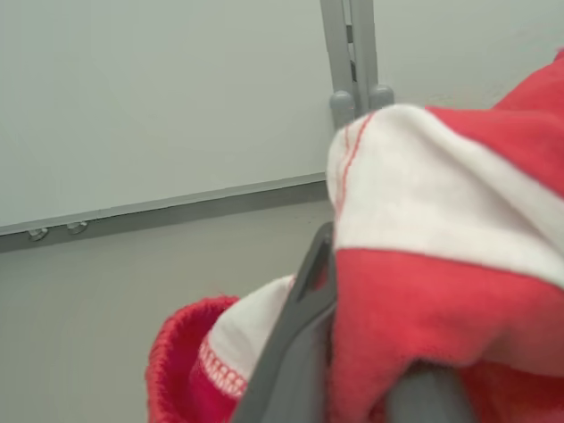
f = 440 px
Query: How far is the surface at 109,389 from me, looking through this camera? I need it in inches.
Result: Approx. 26.8 inches.
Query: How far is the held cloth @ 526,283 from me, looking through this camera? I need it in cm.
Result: Approx. 6.8 centimetres.
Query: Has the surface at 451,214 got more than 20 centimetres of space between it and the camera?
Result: Nope.
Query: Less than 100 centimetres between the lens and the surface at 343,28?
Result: Yep.
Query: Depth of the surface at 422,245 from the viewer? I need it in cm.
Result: Approx. 7.6 centimetres.
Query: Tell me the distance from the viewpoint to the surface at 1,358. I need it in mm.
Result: Approx. 777 millimetres.
